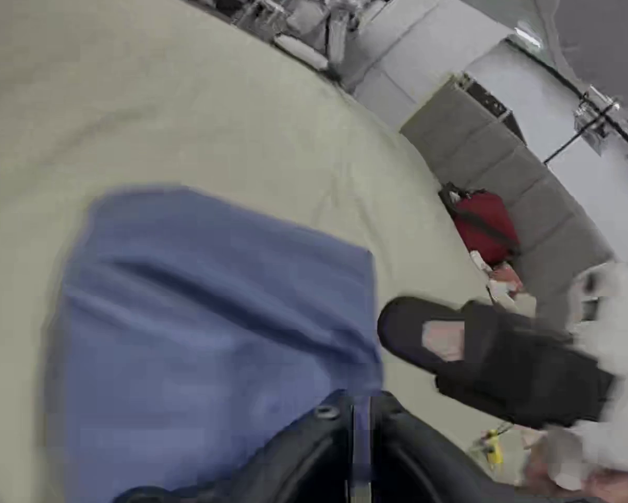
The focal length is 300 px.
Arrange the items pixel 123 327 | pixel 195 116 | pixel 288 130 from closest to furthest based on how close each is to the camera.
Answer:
pixel 123 327, pixel 195 116, pixel 288 130

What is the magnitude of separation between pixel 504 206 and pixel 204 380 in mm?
935

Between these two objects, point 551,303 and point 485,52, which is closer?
point 551,303

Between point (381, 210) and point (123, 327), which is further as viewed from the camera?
point (381, 210)

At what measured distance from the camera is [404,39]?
265.5 centimetres

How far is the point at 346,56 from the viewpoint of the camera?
330.2 cm

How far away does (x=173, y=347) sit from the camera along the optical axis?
15.8cm

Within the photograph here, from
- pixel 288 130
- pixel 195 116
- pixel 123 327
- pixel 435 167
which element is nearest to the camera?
pixel 123 327

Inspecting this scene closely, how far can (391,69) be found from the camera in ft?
9.04

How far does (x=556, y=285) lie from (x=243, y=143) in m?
0.89

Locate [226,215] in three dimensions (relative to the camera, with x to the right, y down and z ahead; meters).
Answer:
(-0.071, -0.029, 0.235)

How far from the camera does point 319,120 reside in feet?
1.99

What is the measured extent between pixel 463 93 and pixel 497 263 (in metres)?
0.75

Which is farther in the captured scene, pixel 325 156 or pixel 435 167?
pixel 435 167

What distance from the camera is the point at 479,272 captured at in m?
0.70

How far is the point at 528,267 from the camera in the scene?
74.8 centimetres

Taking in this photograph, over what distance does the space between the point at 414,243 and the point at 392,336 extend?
1.298 feet

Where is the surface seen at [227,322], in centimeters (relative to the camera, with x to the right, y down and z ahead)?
(-5.8, 4.5, 18.9)

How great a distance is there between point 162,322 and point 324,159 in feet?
1.30

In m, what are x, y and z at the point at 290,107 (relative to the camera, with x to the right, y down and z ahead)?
(-0.054, -0.281, 0.544)

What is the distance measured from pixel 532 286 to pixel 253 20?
12.050ft

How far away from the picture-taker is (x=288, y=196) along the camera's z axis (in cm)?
34.4

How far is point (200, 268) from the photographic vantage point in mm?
189
